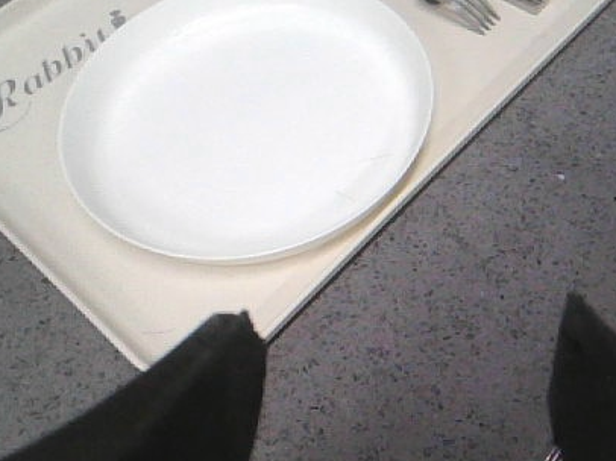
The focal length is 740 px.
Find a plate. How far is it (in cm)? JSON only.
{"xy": [249, 116], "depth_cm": 38.6}
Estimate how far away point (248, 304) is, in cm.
32.6
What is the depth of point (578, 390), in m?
0.110
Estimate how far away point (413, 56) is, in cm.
38.8
